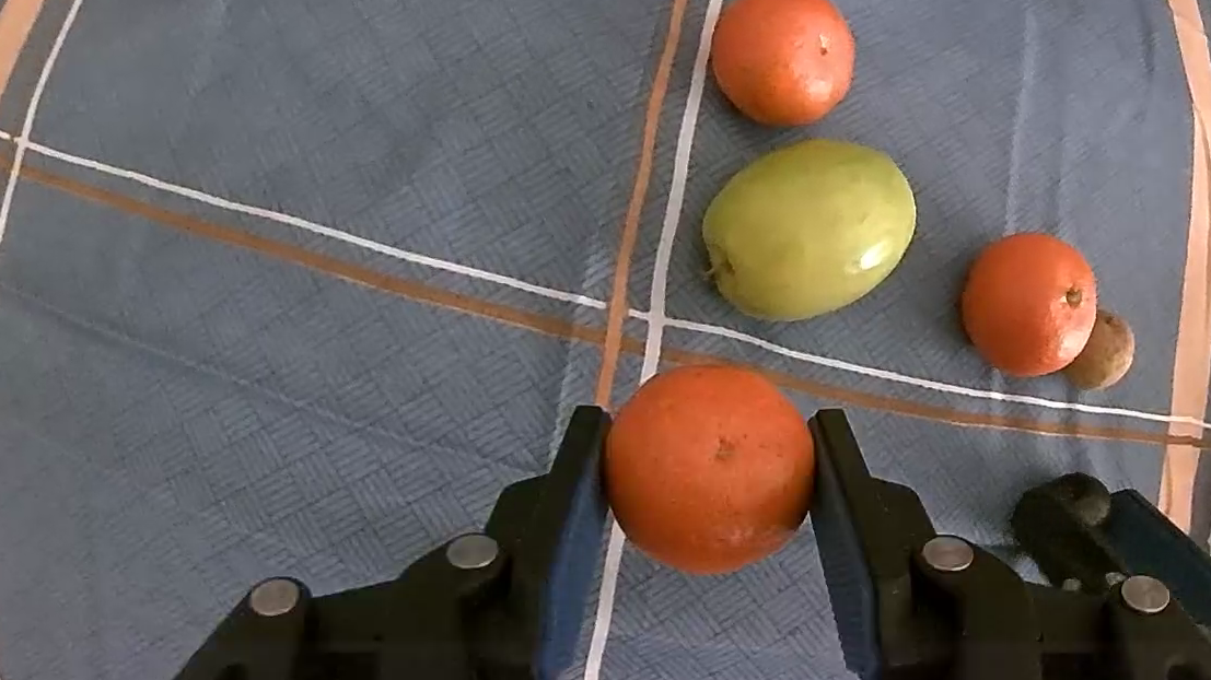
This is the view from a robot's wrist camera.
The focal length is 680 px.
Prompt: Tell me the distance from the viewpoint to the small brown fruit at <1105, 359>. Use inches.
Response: Its depth is about 6.8 in.

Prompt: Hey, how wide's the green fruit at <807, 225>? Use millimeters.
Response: Approximately 49 mm.

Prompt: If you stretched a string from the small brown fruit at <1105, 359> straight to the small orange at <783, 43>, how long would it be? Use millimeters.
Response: I'd say 130 mm.

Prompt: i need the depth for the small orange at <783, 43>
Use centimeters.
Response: Its depth is about 15.4 cm.

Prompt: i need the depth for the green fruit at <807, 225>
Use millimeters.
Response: Roughly 141 mm.

